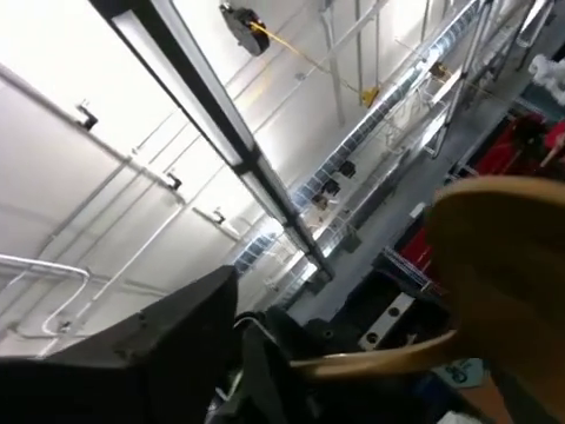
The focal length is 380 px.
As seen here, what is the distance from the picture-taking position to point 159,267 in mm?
3696

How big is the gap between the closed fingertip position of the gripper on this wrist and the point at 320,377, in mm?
47

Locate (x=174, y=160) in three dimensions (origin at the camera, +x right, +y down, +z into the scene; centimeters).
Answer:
(-82.1, -39.4, 298.9)

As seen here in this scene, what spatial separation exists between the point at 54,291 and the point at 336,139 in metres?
3.131

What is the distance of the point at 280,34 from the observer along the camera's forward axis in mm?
2952

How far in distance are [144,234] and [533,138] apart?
3944mm

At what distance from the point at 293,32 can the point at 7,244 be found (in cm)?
250.3

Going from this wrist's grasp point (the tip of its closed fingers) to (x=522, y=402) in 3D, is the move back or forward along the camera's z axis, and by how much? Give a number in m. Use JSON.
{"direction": "back", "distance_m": 0.032}

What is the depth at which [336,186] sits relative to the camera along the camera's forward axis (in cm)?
468.9

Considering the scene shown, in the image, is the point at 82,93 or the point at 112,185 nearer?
the point at 82,93

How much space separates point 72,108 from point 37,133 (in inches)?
9.00

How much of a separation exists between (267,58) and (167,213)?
1542mm

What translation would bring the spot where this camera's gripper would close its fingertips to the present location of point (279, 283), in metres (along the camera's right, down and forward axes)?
(-0.045, 0.904, 4.815)

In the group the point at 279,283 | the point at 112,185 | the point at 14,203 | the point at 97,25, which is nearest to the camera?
the point at 97,25

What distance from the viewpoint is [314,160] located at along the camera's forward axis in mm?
4411

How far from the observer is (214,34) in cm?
254.3

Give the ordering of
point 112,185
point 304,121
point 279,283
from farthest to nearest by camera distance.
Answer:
1. point 279,283
2. point 304,121
3. point 112,185

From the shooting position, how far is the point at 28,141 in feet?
7.111

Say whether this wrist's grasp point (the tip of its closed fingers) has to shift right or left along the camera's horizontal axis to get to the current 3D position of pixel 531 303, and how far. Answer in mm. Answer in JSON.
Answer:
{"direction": "right", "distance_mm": 31}

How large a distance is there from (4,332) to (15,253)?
0.738 meters

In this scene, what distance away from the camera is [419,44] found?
4.407 m

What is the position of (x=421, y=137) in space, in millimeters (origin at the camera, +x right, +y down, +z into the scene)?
(1885, -1006, 4970)

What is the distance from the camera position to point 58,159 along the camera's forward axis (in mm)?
2364

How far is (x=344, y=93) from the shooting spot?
157.79 inches

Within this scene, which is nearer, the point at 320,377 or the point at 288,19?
the point at 320,377

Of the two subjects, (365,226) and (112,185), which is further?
(365,226)

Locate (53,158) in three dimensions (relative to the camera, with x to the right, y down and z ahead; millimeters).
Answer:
(-1346, -316, 2334)
